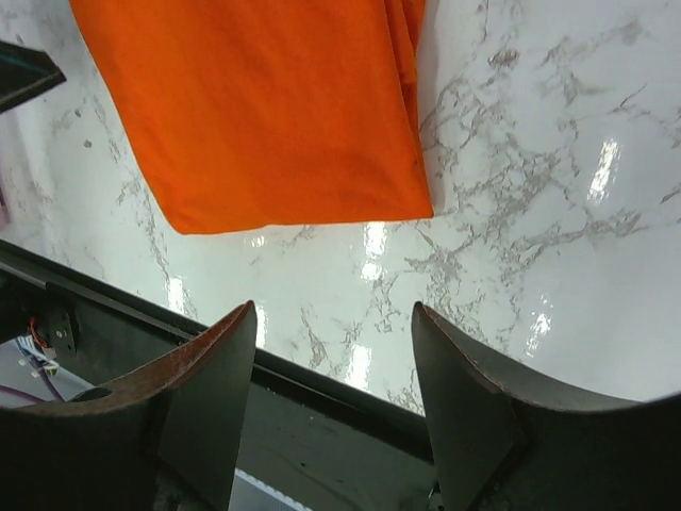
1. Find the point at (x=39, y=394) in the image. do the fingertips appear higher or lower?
higher
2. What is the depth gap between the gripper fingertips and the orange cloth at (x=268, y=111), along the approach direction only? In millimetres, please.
142 millimetres
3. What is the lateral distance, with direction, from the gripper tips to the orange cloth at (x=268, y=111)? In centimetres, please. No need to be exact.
4 centimetres left
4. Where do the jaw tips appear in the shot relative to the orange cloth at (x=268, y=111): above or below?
below
